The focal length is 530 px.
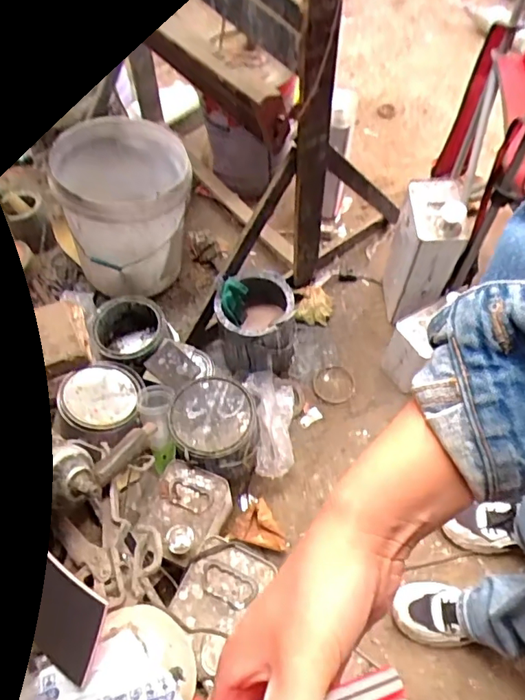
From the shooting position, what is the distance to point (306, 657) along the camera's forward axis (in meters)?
0.207

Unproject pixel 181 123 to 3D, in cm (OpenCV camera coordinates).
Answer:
(-28.3, -79.3, 184.3)

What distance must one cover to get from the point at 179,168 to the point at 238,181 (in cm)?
25.7

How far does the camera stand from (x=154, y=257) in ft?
4.079

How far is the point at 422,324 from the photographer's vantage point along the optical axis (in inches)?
43.74

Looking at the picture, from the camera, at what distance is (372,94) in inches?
80.30

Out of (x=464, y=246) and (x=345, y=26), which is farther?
(x=345, y=26)

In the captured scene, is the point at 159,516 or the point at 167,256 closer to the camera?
the point at 159,516

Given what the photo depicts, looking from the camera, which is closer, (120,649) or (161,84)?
(120,649)

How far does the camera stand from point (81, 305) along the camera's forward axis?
1191 mm

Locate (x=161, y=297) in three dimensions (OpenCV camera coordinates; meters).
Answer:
(-0.261, -0.136, 1.366)

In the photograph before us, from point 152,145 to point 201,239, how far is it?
31.4 centimetres

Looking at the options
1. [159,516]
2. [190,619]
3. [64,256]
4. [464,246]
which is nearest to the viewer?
[190,619]

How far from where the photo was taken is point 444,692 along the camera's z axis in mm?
930

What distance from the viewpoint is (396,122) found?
1898 millimetres

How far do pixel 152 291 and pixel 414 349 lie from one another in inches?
25.72

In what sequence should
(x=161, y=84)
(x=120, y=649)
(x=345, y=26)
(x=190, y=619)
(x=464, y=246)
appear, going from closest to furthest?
(x=120, y=649), (x=190, y=619), (x=464, y=246), (x=161, y=84), (x=345, y=26)

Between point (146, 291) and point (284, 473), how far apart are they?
0.581 m

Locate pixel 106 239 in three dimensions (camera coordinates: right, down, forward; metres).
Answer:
(-0.341, -0.241, 1.152)

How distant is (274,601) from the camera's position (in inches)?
9.50

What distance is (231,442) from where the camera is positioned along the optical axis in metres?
0.953

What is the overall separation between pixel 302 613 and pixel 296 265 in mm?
1133

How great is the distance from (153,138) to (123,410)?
2.214 ft
